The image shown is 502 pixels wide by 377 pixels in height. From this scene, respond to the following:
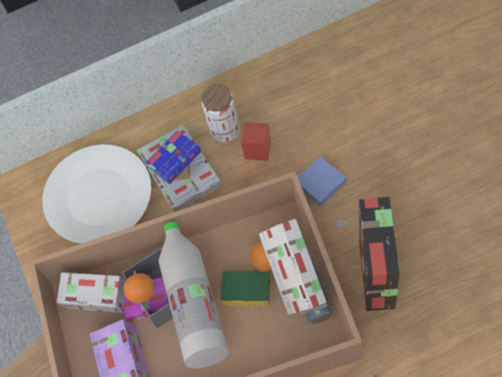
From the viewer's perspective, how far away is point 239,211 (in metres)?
1.92

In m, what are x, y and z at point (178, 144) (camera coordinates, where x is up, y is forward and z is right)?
(0.101, 1.966, -0.165)

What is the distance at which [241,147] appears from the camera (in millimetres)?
1972

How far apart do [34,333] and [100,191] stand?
32.98 inches

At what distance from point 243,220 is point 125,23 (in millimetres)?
1457

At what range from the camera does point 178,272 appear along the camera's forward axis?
1.73m

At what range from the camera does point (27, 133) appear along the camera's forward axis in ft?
6.57

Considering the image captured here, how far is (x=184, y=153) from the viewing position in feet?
6.41

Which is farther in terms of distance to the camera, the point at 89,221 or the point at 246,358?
the point at 89,221

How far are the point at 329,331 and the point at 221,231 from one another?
13.18 inches

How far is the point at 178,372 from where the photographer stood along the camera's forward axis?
1810mm

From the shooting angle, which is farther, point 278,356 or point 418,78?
point 418,78

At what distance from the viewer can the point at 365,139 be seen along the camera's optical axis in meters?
2.01

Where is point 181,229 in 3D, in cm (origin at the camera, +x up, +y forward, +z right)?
(-9.1, 190.4, -15.3)

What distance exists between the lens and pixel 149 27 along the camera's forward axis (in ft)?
10.32

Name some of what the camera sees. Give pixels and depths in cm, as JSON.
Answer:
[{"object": "bottle", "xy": [191, 301], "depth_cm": 169.7}, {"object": "sponge", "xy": [245, 288], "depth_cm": 183.7}]

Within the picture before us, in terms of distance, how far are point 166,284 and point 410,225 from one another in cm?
55.7
